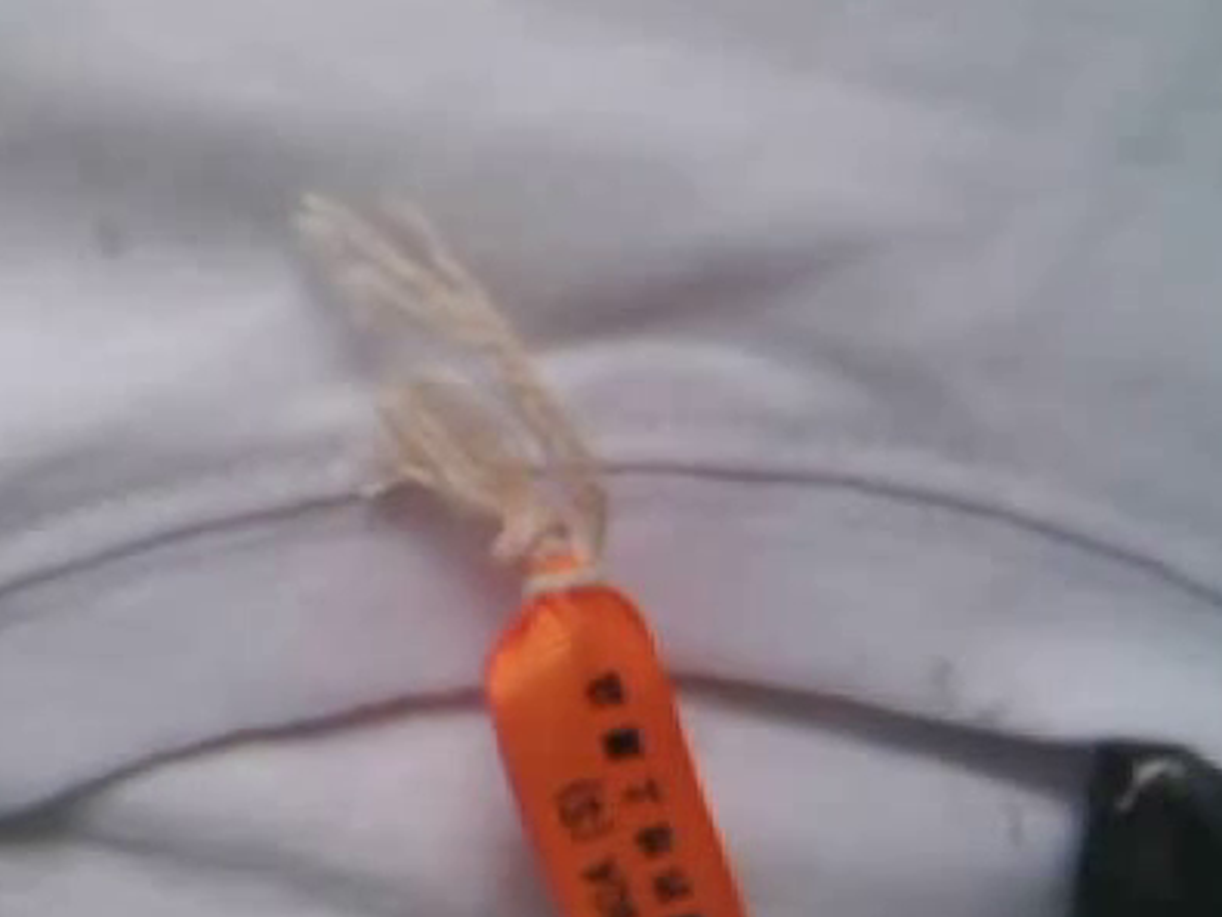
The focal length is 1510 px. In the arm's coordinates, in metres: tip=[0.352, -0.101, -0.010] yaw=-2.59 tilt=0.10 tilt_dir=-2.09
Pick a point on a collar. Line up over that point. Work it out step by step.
Collar: at (254, 625)
Going straight down, the gripper lands at: (479, 828)
Error right in the image ≈ -0.018 m
Error up in the image ≈ 0.018 m
Image right, in the arm's axes = (cos(yaw), sin(yaw)) = (cos(-2.59), sin(-2.59)) = (-0.852, -0.524)
Image up, in the arm's axes = (-sin(yaw), cos(yaw)) = (0.524, -0.852)
Move = error right * image right + error up * image up = -0.018 * (-0.852, -0.524) + 0.018 * (0.524, -0.852) = (0.025, -0.006) m
New position = tip + move = (0.352, -0.101) + (0.025, -0.006) = (0.377, -0.107) m
Length of the move = sqrt(0.025^2 + (-0.006)^2) = 0.026 m
Lined up before the move (within 0.02 m)? 0.026 >= 0.02, so no
